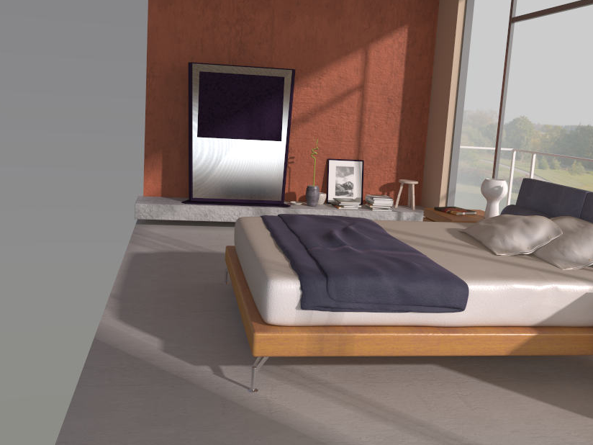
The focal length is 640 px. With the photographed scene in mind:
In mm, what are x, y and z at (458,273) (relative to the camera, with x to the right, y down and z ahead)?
(882, 280, 3526)

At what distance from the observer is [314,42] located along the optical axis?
300 inches

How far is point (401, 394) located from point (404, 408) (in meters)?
0.15

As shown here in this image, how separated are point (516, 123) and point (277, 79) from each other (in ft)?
59.3

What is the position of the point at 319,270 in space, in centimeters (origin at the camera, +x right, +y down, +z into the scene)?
(12, 25, 336)

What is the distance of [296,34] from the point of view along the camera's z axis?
7.56 metres

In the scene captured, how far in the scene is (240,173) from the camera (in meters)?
7.28

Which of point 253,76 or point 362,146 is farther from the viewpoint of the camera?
point 362,146

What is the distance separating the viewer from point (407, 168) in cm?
812

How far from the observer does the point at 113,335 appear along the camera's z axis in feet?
12.6

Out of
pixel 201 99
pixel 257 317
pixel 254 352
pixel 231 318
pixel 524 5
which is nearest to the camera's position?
pixel 254 352

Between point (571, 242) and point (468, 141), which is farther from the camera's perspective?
point (468, 141)

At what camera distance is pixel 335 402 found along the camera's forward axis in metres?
3.16

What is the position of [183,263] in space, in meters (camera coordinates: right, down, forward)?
(-1.00, 0.37, 5.62)

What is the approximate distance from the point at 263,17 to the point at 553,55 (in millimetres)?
17918

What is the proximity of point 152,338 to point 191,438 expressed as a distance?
3.90 ft

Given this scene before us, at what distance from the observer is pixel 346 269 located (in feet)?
11.0

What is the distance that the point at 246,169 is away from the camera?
287 inches

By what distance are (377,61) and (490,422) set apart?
5.56m

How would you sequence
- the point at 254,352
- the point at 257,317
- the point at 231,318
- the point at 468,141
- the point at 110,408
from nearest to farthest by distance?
the point at 110,408 → the point at 254,352 → the point at 257,317 → the point at 231,318 → the point at 468,141

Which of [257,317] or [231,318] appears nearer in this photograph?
[257,317]

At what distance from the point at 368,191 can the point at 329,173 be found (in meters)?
0.57

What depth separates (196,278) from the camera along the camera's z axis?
5.19 metres
